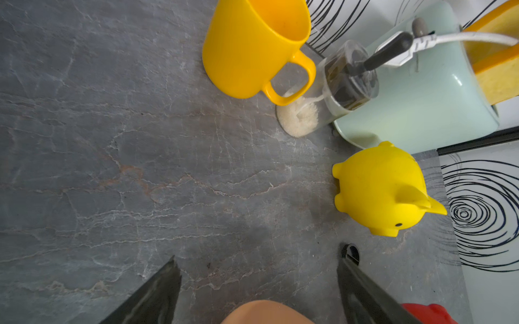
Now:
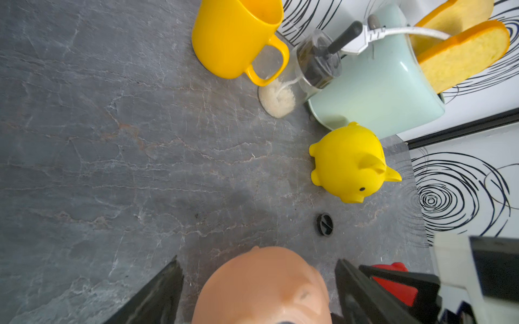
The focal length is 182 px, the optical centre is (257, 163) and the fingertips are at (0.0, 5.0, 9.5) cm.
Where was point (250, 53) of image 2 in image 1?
[269, 72]
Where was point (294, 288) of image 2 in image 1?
out of view
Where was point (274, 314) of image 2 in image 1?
out of view
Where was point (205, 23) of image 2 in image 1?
[217, 41]
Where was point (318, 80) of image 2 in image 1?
[351, 102]
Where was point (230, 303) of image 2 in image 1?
out of view
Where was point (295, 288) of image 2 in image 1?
out of view
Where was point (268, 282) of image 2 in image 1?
out of view
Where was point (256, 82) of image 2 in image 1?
[275, 101]
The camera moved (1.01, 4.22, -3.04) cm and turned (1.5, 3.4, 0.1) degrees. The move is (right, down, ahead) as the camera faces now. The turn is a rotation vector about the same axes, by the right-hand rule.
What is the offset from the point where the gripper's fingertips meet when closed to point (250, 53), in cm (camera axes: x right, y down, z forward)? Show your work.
Same point in image 1: (269, 72)
Lens distortion: small, but non-square pixels can throw off triangulation
Estimated depth ≈ 21.9 cm
Right of the camera ≈ -0.9 cm
Down from the camera ≈ -12.4 cm
From the fingertips = (right, down, depth) - fingertips = (-0.9, -12.4, 21.9) - (0.0, 5.0, 9.5) = (-0.9, -17.4, 12.4) cm
Between the fingers? no
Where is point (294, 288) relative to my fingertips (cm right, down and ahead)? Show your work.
Same point in image 1: out of view, so can't triangulate
Estimated depth ≈ 12.2 cm
Right of the camera ≈ 2.4 cm
Down from the camera ≈ 7.8 cm
From the fingertips = (right, down, depth) - fingertips = (2.4, 7.8, 12.2) - (0.0, 5.0, 9.5) = (2.4, 2.8, 2.7) cm
Between the fingers? no
